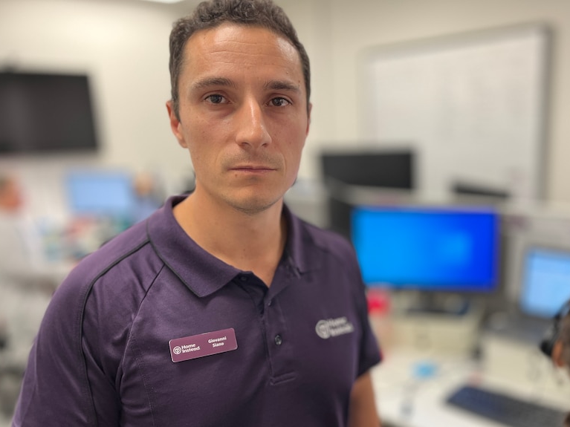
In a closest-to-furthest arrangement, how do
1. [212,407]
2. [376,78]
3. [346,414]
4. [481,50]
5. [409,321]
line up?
1. [212,407]
2. [346,414]
3. [409,321]
4. [481,50]
5. [376,78]

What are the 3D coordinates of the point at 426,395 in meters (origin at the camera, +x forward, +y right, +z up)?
(1.58, 0.46, -0.60)

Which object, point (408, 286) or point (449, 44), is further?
point (449, 44)

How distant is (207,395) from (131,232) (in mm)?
321

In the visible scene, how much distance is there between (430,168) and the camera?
3.83 meters

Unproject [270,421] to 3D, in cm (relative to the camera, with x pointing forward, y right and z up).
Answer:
(79, -2, -34)

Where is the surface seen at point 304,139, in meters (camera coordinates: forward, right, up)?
(0.86, 0.03, 0.13)

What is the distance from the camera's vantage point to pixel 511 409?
4.75ft

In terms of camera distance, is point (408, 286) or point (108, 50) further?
point (108, 50)

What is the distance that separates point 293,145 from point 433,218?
3.87 feet

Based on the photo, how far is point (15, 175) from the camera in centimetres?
379

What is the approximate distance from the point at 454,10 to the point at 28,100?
331cm

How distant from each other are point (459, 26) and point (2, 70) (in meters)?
3.40

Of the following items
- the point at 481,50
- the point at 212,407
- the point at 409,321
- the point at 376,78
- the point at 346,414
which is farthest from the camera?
the point at 376,78

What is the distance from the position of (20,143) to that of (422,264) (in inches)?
129

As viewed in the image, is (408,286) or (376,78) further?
(376,78)

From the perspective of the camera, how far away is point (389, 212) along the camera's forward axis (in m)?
1.93

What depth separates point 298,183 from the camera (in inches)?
97.1

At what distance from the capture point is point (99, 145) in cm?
414

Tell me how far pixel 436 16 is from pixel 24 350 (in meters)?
3.59

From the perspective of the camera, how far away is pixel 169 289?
782 mm

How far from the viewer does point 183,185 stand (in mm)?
3247

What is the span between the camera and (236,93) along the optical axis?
2.49 ft
